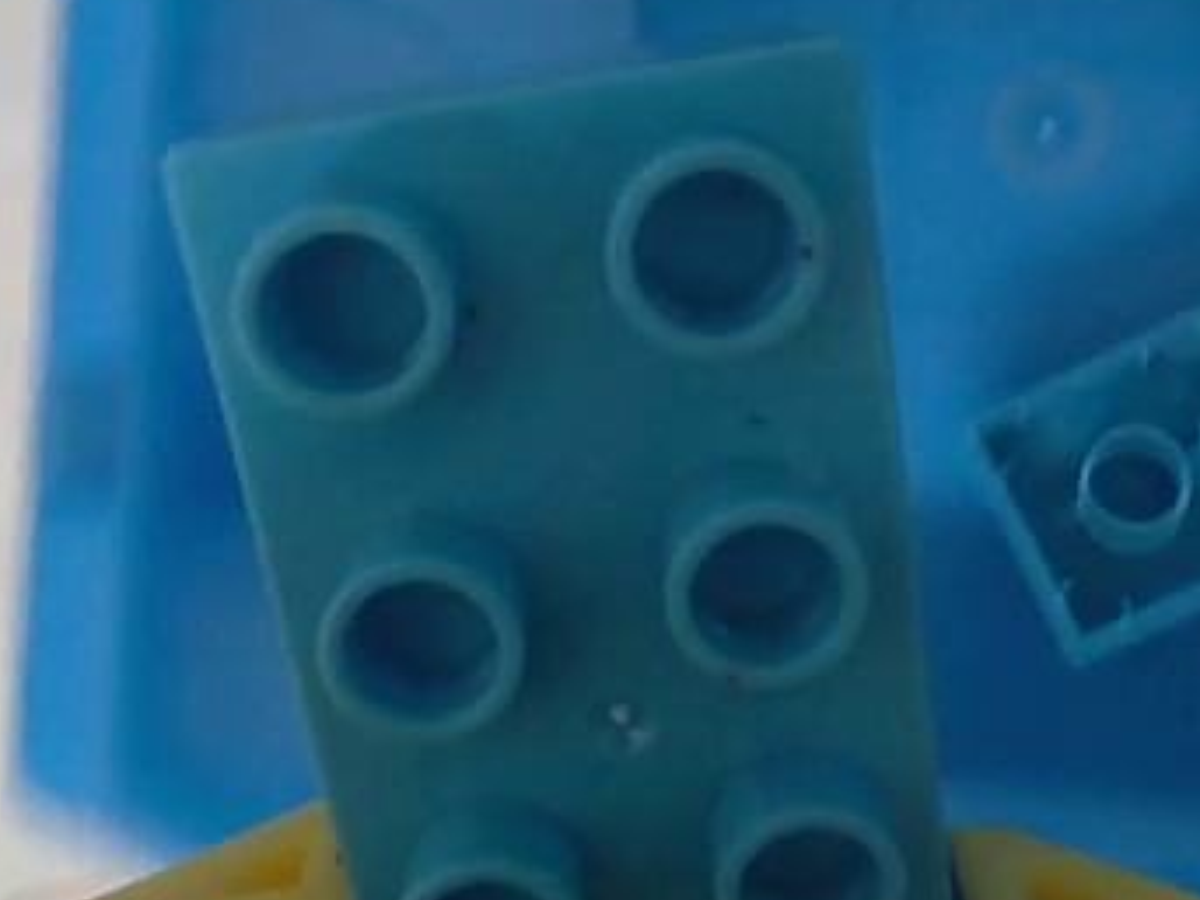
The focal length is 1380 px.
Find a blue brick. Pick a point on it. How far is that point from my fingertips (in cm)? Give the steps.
Where the fingertips would meet: pixel (685, 888), depth ≈ 9.4 cm
Blue brick: pixel (551, 341), depth ≈ 6.6 cm
Forward = object depth - fingertip depth = 6.6 - 9.4 = -2.8 cm
Right of the fingertips ≈ -0.7 cm
Down from the fingertips ≈ -3.6 cm
Total distance = √(forward² + right² + down²) = √((-2.8)² + (-0.7)² + (-3.6)²) = 4.6 cm
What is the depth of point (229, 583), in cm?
12.0
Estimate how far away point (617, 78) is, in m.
0.064
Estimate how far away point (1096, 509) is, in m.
0.168
